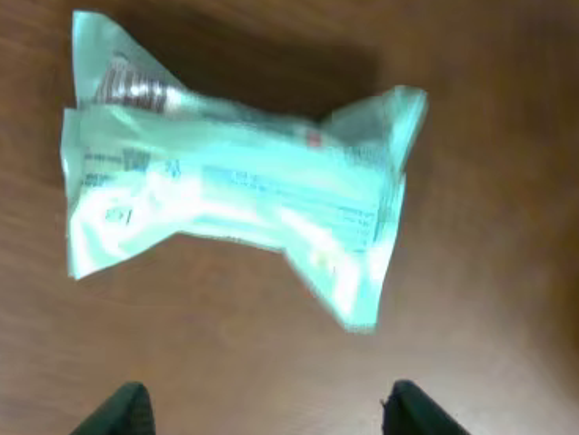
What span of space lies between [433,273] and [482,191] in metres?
0.040

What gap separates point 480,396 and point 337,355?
2.81 inches

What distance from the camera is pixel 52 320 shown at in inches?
7.65

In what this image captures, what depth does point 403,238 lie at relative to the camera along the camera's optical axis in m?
0.212

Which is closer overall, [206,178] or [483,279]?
[206,178]

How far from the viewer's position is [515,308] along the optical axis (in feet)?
0.740

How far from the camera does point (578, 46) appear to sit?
21.1 cm

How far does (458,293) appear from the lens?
0.220 meters

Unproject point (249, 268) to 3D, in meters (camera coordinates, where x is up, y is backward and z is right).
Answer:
(-0.020, -0.203, -0.016)

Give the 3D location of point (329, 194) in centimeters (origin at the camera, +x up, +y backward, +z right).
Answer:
(0.7, -15.8, 1.2)

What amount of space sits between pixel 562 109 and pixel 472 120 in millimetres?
40

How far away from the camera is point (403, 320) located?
0.714ft

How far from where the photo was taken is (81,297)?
0.195 meters

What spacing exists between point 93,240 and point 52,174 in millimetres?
42

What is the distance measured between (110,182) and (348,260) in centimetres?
7.9

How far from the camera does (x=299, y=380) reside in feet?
0.702

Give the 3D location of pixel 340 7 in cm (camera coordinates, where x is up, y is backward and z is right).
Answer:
(7.9, -19.4, 1.9)

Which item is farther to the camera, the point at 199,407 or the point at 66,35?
the point at 199,407

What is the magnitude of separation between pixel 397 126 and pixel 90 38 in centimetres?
10.5

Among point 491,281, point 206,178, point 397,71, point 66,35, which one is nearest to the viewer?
point 206,178

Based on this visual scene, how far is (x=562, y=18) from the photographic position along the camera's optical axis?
209mm

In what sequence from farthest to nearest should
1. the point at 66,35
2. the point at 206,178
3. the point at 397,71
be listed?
the point at 397,71
the point at 66,35
the point at 206,178
